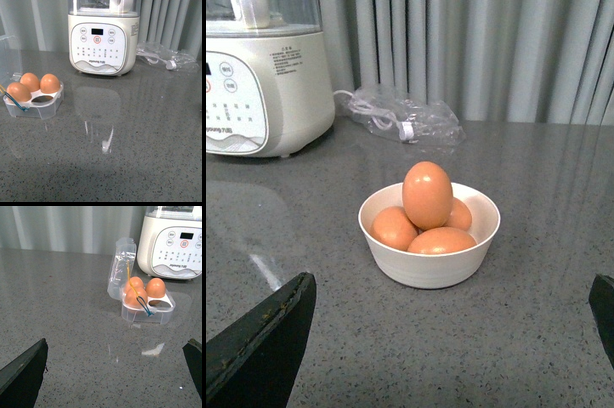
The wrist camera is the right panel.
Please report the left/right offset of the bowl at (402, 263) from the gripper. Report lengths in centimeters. 2.1 cm left
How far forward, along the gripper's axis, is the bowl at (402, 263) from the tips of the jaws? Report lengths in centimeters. 12.1 cm
